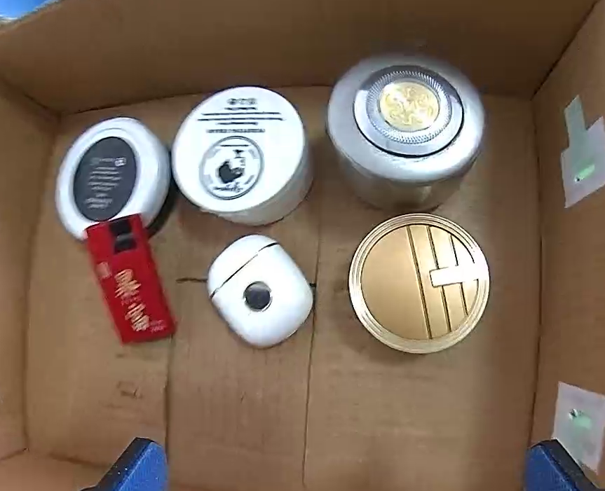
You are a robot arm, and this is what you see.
| distance camera to the spot at pixel [311, 299] | 20.2 centimeters. |
| the spot at pixel [384, 487] depth (from camera) | 18.6 centimeters. |
| the spot at pixel [449, 202] ↔ the spot at pixel [384, 487] distance | 14.7 centimeters. |
